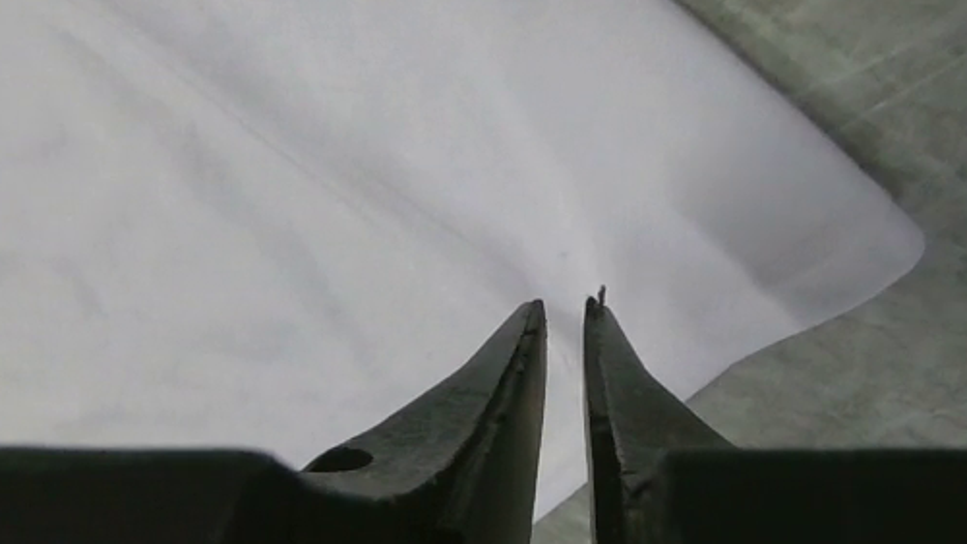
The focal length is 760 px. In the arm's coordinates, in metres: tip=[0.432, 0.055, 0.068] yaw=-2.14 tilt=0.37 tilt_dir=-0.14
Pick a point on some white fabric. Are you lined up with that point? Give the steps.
White fabric: at (314, 99)
Going straight down, the gripper lands at: (604, 191)
Offset right in the image ~ -0.075 m
Offset up in the image ~ 0.021 m
Image right, in the arm's axes = (cos(yaw), sin(yaw)) = (cos(-2.14), sin(-2.14)) = (-0.539, -0.842)
Image up, in the arm's axes = (-sin(yaw), cos(yaw)) = (0.842, -0.539)
Move = offset right * image right + offset up * image up = -0.075 * (-0.539, -0.842) + 0.021 * (0.842, -0.539) = (0.058, 0.052) m
Target = tip + move = (0.432, 0.055) + (0.058, 0.052) = (0.490, 0.107) m
Length of the move = sqrt(0.058**2 + 0.052**2) = 0.078 m
Lined up (within 0.02 m)? 0.078 >= 0.02, so no
